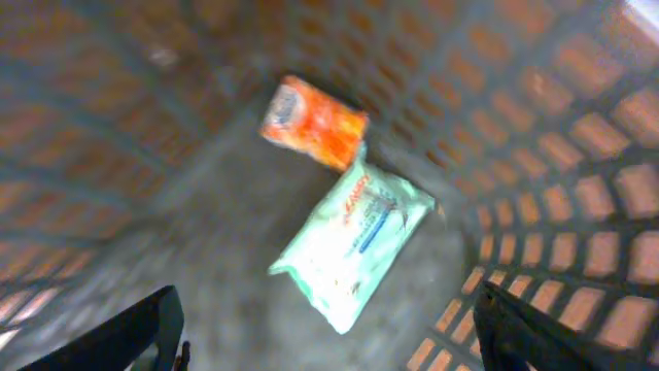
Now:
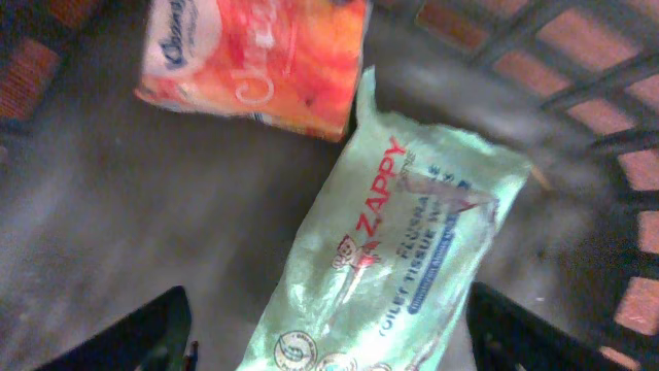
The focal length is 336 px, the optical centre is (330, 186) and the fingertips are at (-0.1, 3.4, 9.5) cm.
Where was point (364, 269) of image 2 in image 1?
[342, 226]
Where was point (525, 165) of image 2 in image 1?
[429, 201]
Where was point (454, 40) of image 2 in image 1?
[406, 140]
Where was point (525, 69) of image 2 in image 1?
[436, 159]
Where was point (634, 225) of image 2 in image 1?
[479, 244]
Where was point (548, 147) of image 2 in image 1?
[447, 200]
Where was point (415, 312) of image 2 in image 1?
[361, 253]
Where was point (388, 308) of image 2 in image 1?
[349, 248]
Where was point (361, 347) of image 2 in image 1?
[333, 265]
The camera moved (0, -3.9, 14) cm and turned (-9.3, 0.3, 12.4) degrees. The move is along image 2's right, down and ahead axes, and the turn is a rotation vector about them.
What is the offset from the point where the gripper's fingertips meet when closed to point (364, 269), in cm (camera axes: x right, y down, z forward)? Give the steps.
Match in image 1: (342, 226)
Lens distortion: small
With the camera's turn undone = (342, 226) rotated by (9.3, -0.3, -12.4) degrees = (343, 168)
Parallax in y = 168 − 269 = -101 px
Pixels from centre = 168 − 186 = -18 px
Depth = (focal length × move down − pixels from centre × move ahead) / parallax = (336 × (-3.9) − (-18) × 14) / (-101) = (-1310.4 − (-252)) / (-101) = -1058.4 / (-101) = 10.5 cm
Right of the camera = (x − centre x) × depth / focal length = (364 − 330) × 10.5 / 336 = 1.1 cm
Down from the camera = (y − centre y) × depth / focal length = (269 − 186) × 10.5 / 336 = 2.6 cm
From the fingertips = (right, down, depth) − fingertips = (1.1, 2.6, 10.5) − (-0.1, 3.4, 9.5) = (1.2, -0.8, 1.0) cm
Would closing now pinch that exact spot? maybe
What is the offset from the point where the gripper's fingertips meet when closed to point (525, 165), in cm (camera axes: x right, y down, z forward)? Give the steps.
Match in image 1: (429, 201)
Lens distortion: small
With the camera's turn undone = (429, 201) rotated by (9.3, -0.3, -12.4) degrees = (423, 125)
Parallax in x = 423 − 525 = -102 px
Pixels from centre = 423 − 330 = 93 px
Depth = (focal length × move right − pixels from centre × move ahead) / parallax = (336 × 0 − 93 × 14) / (-102) = (0 − 1302) / (-102) = -1302 / (-102) = 12.8 cm
Right of the camera = (x − centre x) × depth / focal length = (525 − 330) × 12.8 / 336 = 7.4 cm
Down from the camera = (y − centre y) × depth / focal length = (165 − 186) × 12.8 / 336 = -0.8 cm
From the fingertips = (right, down, depth) − fingertips = (7.4, -0.8, 12.8) − (-0.1, 3.4, 9.5) = (7.5, -4.2, 3.3) cm
Would closing now pinch that exact spot? no
